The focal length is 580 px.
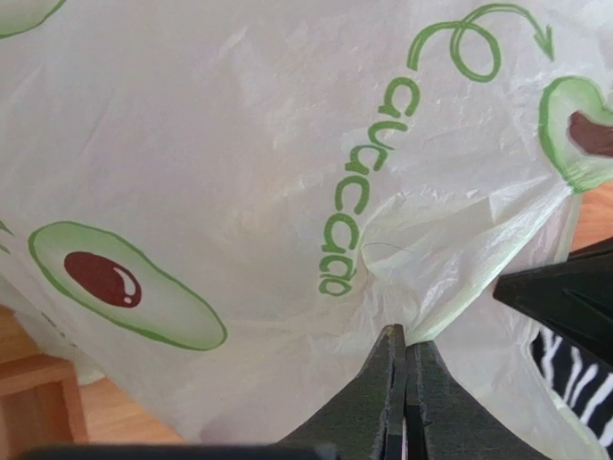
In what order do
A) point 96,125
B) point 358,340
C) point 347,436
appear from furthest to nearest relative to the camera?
1. point 96,125
2. point 358,340
3. point 347,436

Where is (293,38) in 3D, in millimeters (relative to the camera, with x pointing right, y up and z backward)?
(-3, 53, -169)

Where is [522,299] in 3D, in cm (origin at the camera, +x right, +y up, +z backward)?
(10.7, -3.4, -27.2)

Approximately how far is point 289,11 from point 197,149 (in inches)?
1.86

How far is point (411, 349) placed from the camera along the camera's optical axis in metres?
0.13

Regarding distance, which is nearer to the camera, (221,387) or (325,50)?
(325,50)

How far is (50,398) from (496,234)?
0.785ft

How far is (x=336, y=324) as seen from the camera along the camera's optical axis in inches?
6.76

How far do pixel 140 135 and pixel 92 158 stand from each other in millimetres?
19

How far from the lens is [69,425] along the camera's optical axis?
284 mm

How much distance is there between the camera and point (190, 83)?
178 mm

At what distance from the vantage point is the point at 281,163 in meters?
0.17

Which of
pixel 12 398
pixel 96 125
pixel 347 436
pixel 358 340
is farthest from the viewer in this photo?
pixel 12 398

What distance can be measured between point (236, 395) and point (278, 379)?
20 mm

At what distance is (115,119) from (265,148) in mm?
48

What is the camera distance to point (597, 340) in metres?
0.26

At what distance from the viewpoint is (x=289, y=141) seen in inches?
6.72

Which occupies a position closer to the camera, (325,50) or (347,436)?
(347,436)

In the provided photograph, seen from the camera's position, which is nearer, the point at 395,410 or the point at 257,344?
the point at 395,410

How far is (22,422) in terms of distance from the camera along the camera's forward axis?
1.016ft

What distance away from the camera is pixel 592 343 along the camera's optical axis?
263mm

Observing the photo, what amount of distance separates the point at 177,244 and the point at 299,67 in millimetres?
66

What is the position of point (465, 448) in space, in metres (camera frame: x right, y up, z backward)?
(0.021, -0.030, -0.075)
